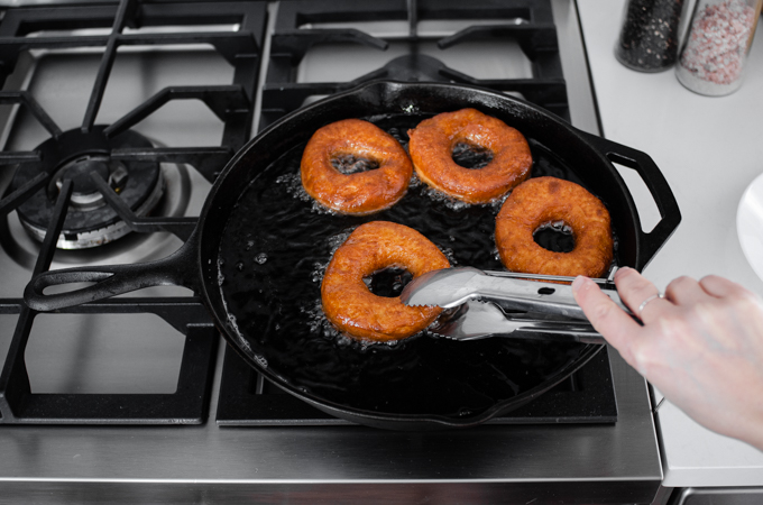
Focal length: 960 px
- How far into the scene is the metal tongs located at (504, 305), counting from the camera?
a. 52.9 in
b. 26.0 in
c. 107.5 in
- b. 26.0 in
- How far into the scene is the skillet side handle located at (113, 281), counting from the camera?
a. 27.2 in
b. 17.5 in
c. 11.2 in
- a. 27.2 in
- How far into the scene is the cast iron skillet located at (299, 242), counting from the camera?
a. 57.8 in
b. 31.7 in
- b. 31.7 in
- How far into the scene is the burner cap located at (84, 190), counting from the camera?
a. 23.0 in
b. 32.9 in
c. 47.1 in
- b. 32.9 in
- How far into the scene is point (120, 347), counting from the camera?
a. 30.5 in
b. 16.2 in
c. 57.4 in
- a. 30.5 in
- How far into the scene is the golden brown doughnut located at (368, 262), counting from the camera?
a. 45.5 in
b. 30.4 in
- b. 30.4 in
